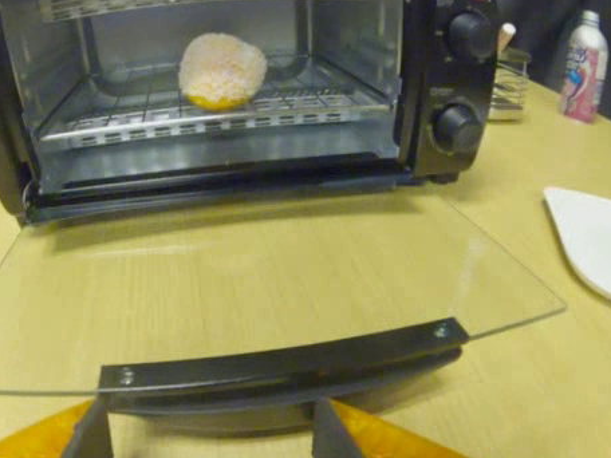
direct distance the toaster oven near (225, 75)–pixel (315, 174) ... 9.8 centimetres
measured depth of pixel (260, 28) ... 46.5 centimetres
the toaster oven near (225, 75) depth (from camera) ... 25.1 centimetres
